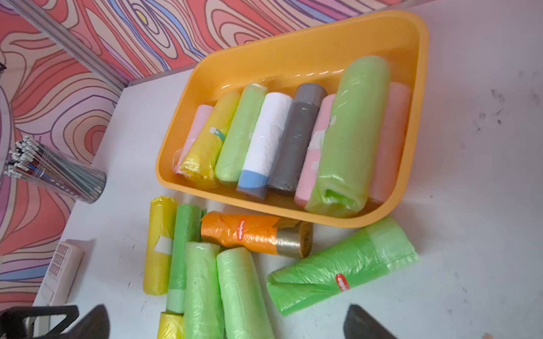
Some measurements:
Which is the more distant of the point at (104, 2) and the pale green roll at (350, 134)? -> The point at (104, 2), by depth.
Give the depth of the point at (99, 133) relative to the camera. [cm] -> 70.3 centimetres from the camera.
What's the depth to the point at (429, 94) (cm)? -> Roughly 35.2 centimetres from the viewpoint.
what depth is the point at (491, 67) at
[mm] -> I'd say 338 millimetres.
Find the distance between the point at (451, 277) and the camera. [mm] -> 273 millimetres or so.
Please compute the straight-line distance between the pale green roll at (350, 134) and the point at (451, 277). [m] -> 0.158 metres
